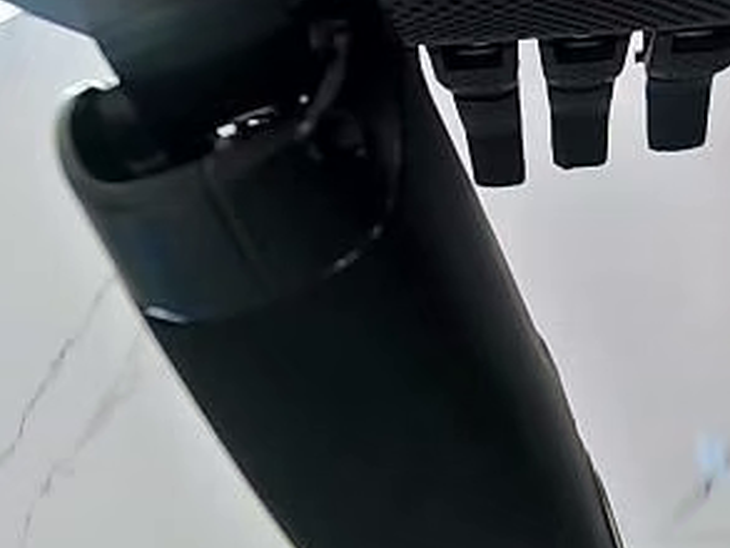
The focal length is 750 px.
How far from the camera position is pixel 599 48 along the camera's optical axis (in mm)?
128

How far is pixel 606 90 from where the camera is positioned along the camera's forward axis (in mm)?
156

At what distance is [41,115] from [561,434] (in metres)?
0.99

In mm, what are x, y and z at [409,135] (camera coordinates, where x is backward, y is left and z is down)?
(-65, -4, -12)

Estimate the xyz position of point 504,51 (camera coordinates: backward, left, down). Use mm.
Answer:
(-123, -23, -37)

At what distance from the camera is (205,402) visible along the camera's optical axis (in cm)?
7.2

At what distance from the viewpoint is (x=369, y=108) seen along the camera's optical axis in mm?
63

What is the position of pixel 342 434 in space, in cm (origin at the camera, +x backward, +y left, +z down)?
(-7.1, 0.2, 1.5)

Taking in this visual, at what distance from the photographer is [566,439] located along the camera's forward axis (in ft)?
0.27

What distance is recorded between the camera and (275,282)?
2.60 inches

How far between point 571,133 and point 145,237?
0.13 meters

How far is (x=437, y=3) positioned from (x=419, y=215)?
0.059 feet

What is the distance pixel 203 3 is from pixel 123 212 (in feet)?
0.06

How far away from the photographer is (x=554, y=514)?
8.1 centimetres

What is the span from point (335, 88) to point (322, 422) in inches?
1.19

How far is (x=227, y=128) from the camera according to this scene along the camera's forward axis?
6.5cm

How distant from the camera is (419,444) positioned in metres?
0.07

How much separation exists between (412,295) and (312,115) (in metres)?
0.02
